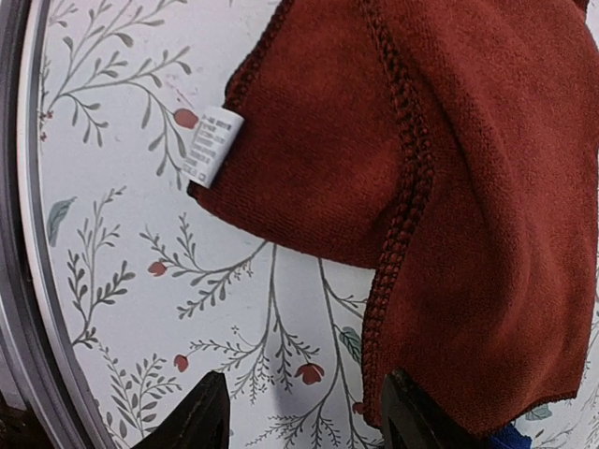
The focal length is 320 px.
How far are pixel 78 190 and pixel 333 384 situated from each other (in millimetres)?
141

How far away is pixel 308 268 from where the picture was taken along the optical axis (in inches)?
4.81

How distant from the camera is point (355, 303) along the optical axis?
125 mm

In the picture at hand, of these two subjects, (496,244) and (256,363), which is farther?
(256,363)

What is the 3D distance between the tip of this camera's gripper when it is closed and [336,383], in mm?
42

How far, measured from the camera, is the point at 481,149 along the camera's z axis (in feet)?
0.280

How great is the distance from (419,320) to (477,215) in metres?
0.048

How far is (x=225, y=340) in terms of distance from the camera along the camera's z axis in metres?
0.124

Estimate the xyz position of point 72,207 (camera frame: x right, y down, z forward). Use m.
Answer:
(-0.100, -0.007, 0.115)

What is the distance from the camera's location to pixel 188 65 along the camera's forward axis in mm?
112

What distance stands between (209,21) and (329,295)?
0.123 meters

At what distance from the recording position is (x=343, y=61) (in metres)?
0.100

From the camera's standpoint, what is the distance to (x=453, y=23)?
86mm

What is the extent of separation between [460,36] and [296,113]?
6.5 cm

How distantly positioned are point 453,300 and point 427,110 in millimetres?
70

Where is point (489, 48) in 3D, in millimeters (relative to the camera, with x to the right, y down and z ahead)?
(69, -64, 90)

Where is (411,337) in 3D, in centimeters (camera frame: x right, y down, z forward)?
(4.5, 4.6, 11.8)

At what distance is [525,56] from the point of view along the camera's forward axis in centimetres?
9.1

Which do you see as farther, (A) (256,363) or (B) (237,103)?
(A) (256,363)

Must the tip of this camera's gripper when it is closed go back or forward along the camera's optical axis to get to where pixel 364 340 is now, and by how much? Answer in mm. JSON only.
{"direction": "forward", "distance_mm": 25}

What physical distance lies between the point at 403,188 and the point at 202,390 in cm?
8.7

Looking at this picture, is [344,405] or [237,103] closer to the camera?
[237,103]

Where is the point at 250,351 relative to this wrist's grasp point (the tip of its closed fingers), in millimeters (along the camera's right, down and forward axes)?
(-22, 1, 31)

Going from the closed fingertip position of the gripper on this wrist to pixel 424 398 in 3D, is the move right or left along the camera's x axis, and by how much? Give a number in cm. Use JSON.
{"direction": "right", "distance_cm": 3.1}

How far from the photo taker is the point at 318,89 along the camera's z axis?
0.099 m
